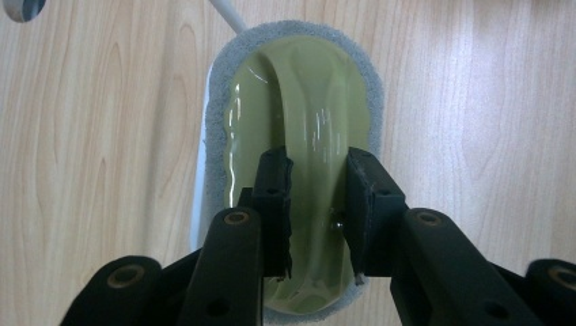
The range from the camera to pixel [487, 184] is 191 millimeters.
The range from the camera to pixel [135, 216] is 238 millimeters.
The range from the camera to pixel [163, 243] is 234 millimeters.
